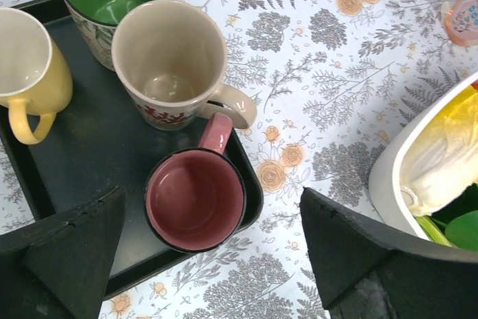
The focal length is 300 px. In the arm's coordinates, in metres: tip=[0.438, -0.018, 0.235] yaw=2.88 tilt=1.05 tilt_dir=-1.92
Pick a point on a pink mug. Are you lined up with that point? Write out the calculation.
Pink mug: at (194, 192)
Spot straight below the gripper: (185, 202)
Offset right in the picture ≈ 0.010 m
Offset up in the picture ≈ 0.011 m
Picture right, in the arm's axes = (cos(yaw), sin(yaw)) = (cos(2.88), sin(2.88)) = (-0.966, 0.259)
Picture up, in the arm's axes = (-sin(yaw), cos(yaw)) = (-0.259, -0.966)
Move = offset right · picture right + offset up · picture up = 0.010 · (-0.966, 0.259) + 0.011 · (-0.259, -0.966) = (-0.013, -0.008) m
New position = tip + move = (0.438, -0.018) + (-0.013, -0.008) = (0.425, -0.026) m
Distance to move = √((-0.013)² + (-0.008)²) = 0.015 m
Lined up (within 0.02 m)? 0.015 < 0.02, so yes
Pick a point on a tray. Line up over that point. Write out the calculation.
Tray: at (101, 151)
Spot straight below the gripper: (185, 202)
Offset right in the picture ≈ -0.103 m
Offset up in the picture ≈ 0.058 m
Picture right, in the arm's axes = (cos(yaw), sin(yaw)) = (cos(2.88), sin(2.88)) = (-0.966, 0.259)
Picture up, in the arm's axes = (-sin(yaw), cos(yaw)) = (-0.259, -0.966)
Move = offset right · picture right + offset up · picture up = -0.103 · (-0.966, 0.259) + 0.058 · (-0.259, -0.966) = (0.084, -0.083) m
New position = tip + move = (0.438, -0.018) + (0.084, -0.083) = (0.522, -0.101) m
Distance to move = √(0.084² + (-0.083)²) = 0.118 m
Lined up before the move (within 0.02 m)? 0.118 ≥ 0.02, so no
